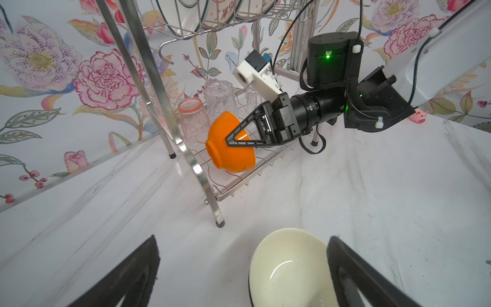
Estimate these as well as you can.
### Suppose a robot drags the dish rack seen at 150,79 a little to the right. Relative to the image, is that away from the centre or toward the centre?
toward the centre

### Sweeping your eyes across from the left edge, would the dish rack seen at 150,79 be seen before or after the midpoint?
before

